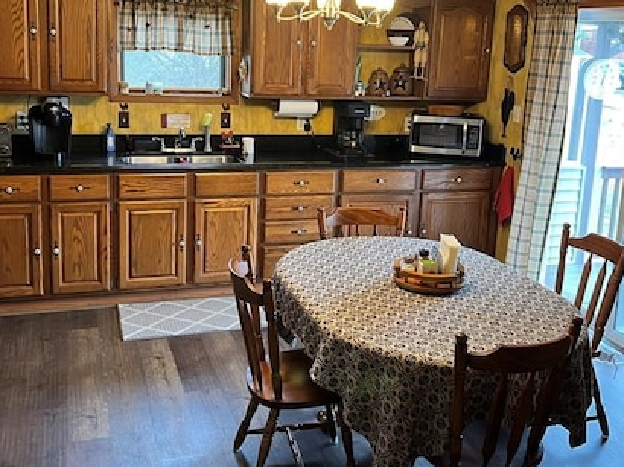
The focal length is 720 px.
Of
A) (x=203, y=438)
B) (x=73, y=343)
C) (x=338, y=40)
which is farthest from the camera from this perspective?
(x=338, y=40)

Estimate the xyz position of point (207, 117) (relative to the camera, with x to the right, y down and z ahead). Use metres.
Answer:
(-0.76, -0.84, 5.22)

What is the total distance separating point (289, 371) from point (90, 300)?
2.29m

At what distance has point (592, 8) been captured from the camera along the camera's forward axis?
4355 millimetres

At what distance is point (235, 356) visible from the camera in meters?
4.18

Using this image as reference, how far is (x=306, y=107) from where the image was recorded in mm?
5300

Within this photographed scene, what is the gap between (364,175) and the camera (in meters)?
5.13

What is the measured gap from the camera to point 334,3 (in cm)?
295

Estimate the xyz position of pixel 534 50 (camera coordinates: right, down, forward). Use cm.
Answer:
(153, -125, 480)

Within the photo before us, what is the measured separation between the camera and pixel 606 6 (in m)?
4.23

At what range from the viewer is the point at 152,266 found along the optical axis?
192 inches

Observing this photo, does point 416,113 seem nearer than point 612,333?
No

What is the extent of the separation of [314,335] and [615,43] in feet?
9.83

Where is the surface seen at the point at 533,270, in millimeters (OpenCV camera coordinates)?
(1562, 256, 5049)

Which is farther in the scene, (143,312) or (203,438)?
(143,312)

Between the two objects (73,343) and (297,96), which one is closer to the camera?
(73,343)

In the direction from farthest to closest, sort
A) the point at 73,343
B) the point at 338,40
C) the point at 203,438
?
the point at 338,40, the point at 73,343, the point at 203,438

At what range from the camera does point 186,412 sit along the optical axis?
357cm

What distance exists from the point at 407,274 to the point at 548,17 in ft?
8.39

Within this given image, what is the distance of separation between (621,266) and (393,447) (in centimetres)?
137

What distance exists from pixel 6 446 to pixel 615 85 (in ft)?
12.9

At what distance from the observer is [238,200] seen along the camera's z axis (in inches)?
193

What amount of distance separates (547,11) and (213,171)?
8.08 feet
